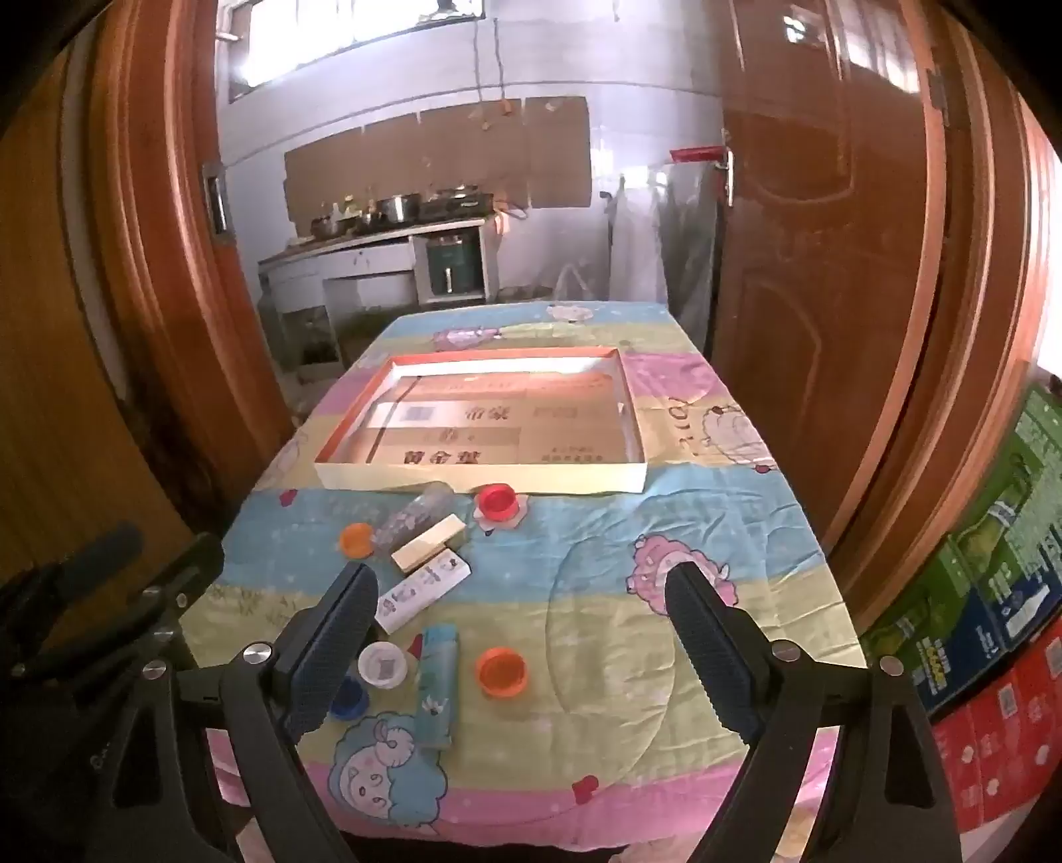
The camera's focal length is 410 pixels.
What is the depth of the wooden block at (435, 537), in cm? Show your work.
True size ≈ 5.8 cm
Endpoints: (398, 566), (460, 519)
Size in the image = √((460 - 398)² + (566 - 519)²) = 78 px
Depth = focal length × true size / size in the image = 410 × 5.8 / 78 = 30.5 cm
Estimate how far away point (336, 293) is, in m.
1.844
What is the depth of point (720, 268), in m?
1.114
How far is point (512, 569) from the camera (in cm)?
28.4
